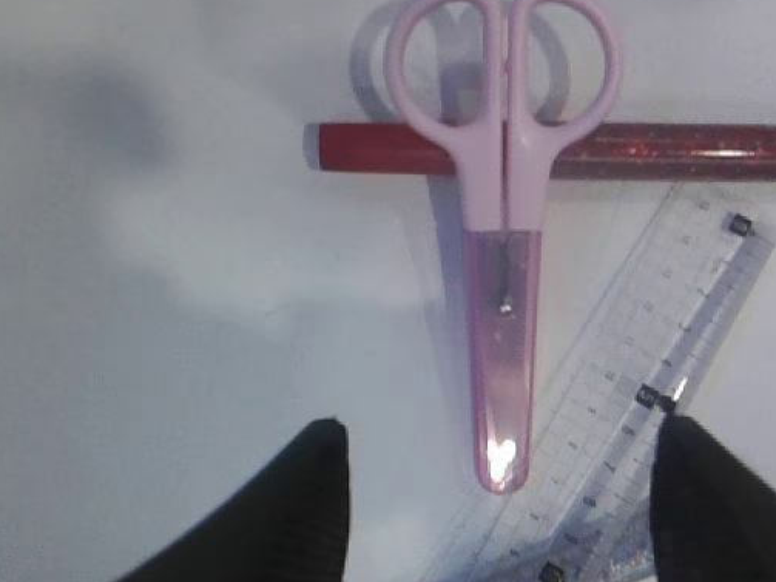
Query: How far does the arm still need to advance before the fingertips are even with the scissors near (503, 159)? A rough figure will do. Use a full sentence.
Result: Along where the gripper points, the separation between its tips and the scissors near (503, 159) is 7 cm.
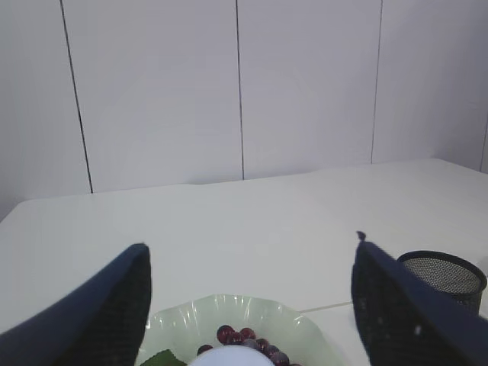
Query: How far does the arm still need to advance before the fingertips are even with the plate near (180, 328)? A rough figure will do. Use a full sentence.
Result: Along where the gripper points, the separation between its tips and the plate near (180, 328) is 22 cm.
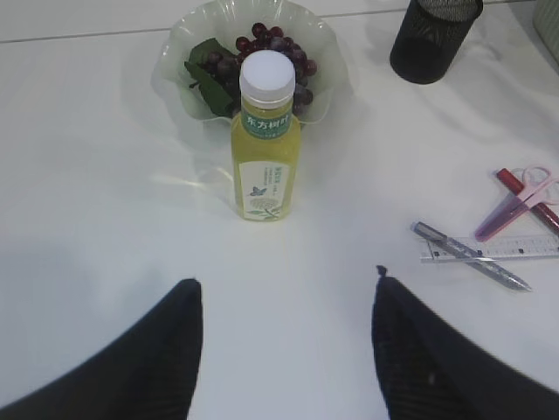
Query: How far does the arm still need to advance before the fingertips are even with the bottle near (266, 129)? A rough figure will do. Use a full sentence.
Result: Along where the gripper points, the separation between its tips and the bottle near (266, 129) is 23 cm.
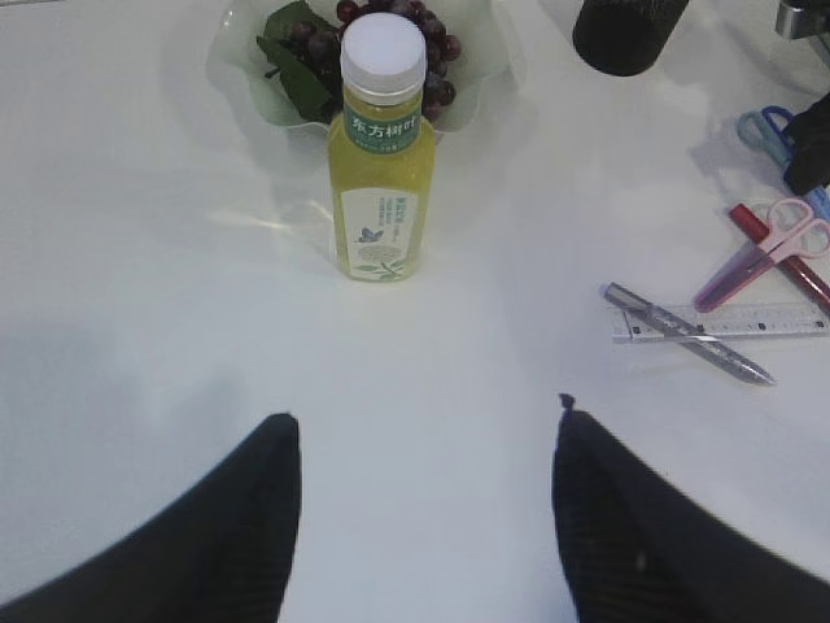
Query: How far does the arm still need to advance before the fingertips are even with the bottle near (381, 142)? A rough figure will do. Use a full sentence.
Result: Along where the gripper points, the separation between its tips and the bottle near (381, 142) is 23 cm.
